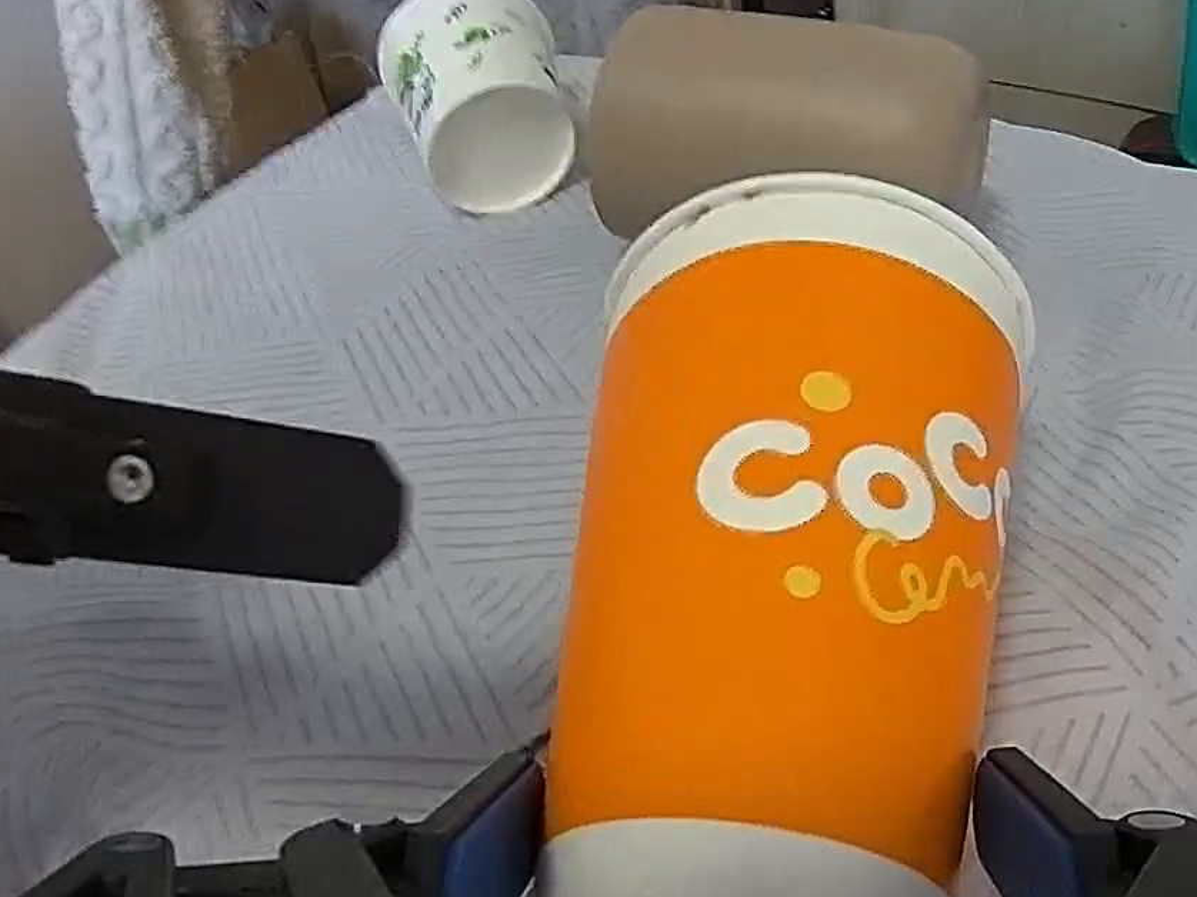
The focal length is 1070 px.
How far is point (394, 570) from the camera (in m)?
0.231
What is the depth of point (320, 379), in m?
0.287
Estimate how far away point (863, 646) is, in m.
0.117
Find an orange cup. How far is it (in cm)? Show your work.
Location: (816, 347)
Edges: (574, 572), (993, 627)
Size in pixels = sqrt((993 - 574)**2 + (627 - 572)**2) = 423 px
Physical size ~ 5.3 cm
Depth = focal length * physical size / size in pixels = 1070 * 5.3 / 423 = 13.4 cm
